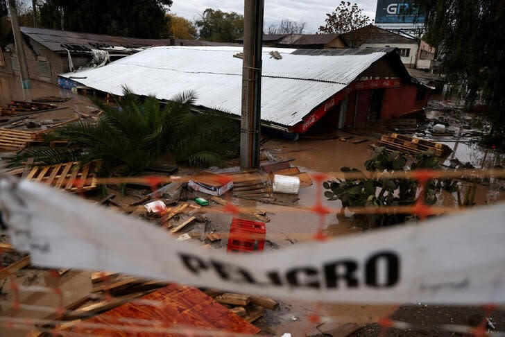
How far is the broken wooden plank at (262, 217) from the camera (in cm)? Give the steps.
Opposite edges: (255, 217), (269, 217)
Actual span ≈ 32.3 cm
Apparent span = 269 - 255 = 14 px
Focal length ≈ 330 px
Distance from the camera = focal length × actual span / apparent span = 330 × 32.3 / 14 = 761.4 cm
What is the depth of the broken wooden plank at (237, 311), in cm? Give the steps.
Opposite edges: (230, 310), (246, 310)
Actual span ≈ 21.6 cm
Apparent span = 246 - 230 = 16 px
Distance from the camera = focal length × actual span / apparent span = 330 × 21.6 / 16 = 445.5 cm
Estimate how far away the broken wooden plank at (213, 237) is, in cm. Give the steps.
Opposite edges: (205, 236), (221, 236)
Actual span ≈ 29.9 cm
Apparent span = 221 - 205 = 16 px
Distance from the camera = focal length × actual span / apparent span = 330 × 29.9 / 16 = 616.7 cm
